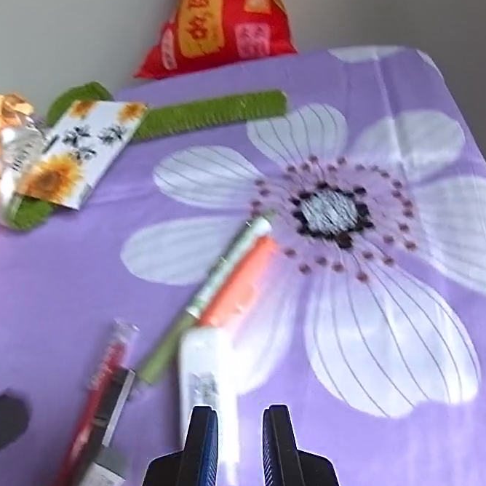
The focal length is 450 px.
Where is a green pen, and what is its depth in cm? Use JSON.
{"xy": [150, 369], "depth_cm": 22.8}
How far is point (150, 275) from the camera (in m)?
0.273
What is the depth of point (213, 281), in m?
0.246
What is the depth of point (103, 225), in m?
0.310
